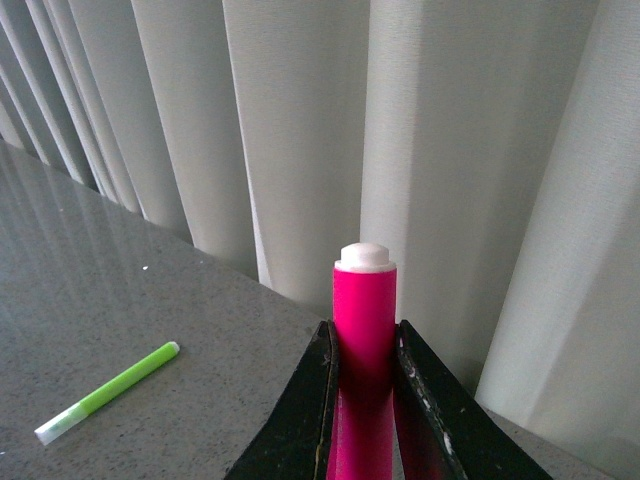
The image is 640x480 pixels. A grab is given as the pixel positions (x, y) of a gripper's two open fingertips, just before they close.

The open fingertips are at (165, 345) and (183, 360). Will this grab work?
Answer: No

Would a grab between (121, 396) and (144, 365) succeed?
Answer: No

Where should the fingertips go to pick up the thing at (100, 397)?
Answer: [[77, 396], [108, 419]]

